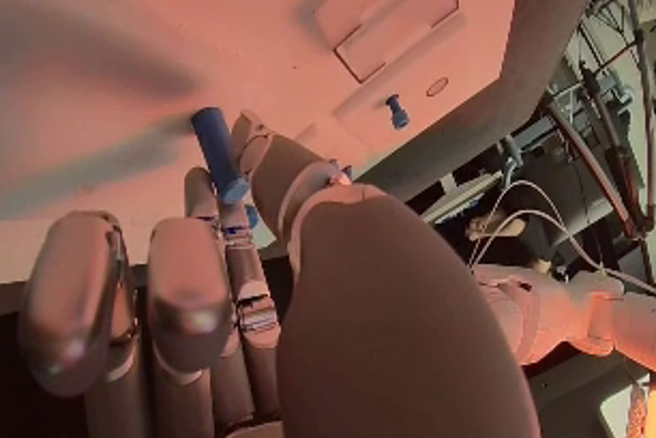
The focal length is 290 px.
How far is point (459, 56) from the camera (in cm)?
19.7
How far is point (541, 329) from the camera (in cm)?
29.5
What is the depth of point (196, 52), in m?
0.111
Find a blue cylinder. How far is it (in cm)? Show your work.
Position in the image: (211, 127)
Endpoints: (203, 108), (237, 201)
Size in the image = √((237 − 203)² + (201 − 108)²) = 99 px
Physical size ≈ 4.3 cm
Depth = focal length × physical size / size in the image = 290 × 4.3 / 99 = 12.6 cm
